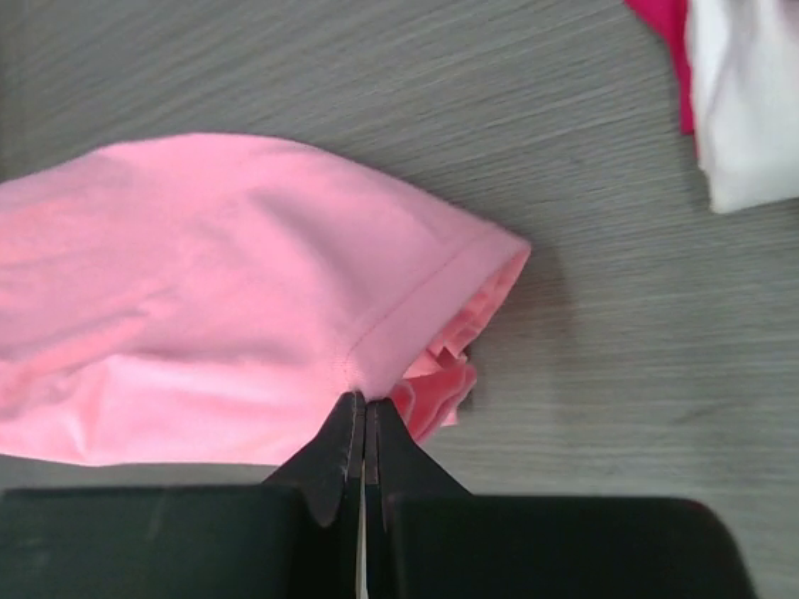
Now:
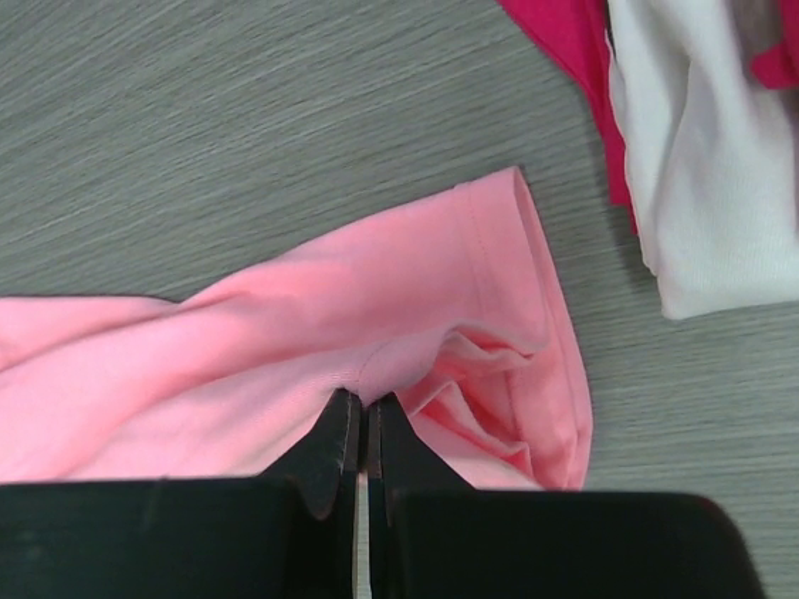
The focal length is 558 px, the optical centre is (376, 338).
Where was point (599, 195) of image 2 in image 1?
[672, 130]
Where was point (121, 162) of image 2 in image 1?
[289, 103]
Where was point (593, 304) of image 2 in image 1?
[658, 221]
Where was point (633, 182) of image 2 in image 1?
[695, 95]
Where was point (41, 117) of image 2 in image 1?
[235, 68]
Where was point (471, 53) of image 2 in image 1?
[581, 19]
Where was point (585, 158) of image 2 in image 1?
[663, 100]
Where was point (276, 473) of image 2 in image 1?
on the gripper
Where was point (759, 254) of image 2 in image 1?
[786, 131]
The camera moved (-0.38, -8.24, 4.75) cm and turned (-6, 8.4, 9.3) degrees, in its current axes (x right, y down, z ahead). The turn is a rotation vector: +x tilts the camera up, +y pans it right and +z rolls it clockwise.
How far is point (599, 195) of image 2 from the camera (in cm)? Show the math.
Match in image 1: (672, 130)
Lens distortion: small
With the camera's turn undone = (672, 130) rotated by (6, -8.4, -9.3) degrees = (545, 37)
Shift in y = 37 - 195 = -158 px
Pixels from centre = 37 - 338 = -301 px
Depth = (focal length × move down - pixels from centre × move ahead) / shift = (558 × (-8.24) - (-301) × 4.75) / (-158) = (-4597.92 - (-1429.75)) / (-158) = -3168.17 / (-158) = 20.1 cm
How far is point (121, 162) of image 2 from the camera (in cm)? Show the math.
Match in image 1: (289, 103)
Lens distortion: small
With the camera's turn undone = (289, 103) rotated by (6, -8.4, -9.3) degrees = (150, 46)
Shift in y = 46 - 162 = -116 px
Pixels from centre = 46 - 338 = -292 px
Depth = (focal length × move down - pixels from centre × move ahead) / shift = (558 × (-8.24) - (-292) × 4.75) / (-116) = (-4597.92 - (-1387)) / (-116) = -3210.92 / (-116) = 27.7 cm
